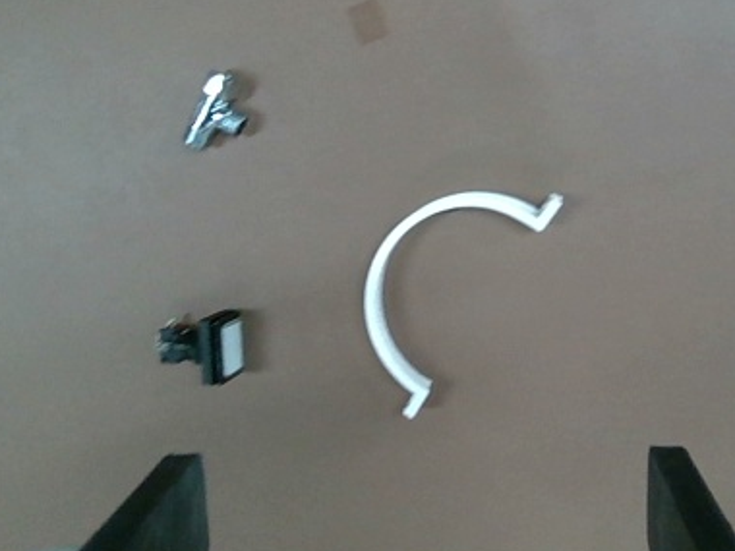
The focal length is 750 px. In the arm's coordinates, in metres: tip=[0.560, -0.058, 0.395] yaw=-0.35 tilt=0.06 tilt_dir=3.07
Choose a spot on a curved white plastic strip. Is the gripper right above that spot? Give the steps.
Curved white plastic strip: pixel (525, 213)
Going straight down, the gripper lands at: (493, 209)
Gap right in the image ~ 0.024 m
Gap up in the image ~ -0.001 m
Image right, in the arm's axes = (cos(yaw), sin(yaw)) = (cos(-0.35), sin(-0.35)) = (0.939, -0.343)
Image up, in the arm's axes = (-sin(yaw), cos(yaw)) = (0.343, 0.939)
Move = gap right * image right + gap up * image up = 0.024 * (0.939, -0.343) + (-0.001) * (0.343, 0.939) = (0.022, -0.009) m
Goal = tip + move = (0.560, -0.058) + (0.022, -0.009) = (0.582, -0.067) m
Length of the move = sqrt(0.022**2 + (-0.009)**2) = 0.024 m
Lined up (within 0.02 m)? 0.024 >= 0.02, so no
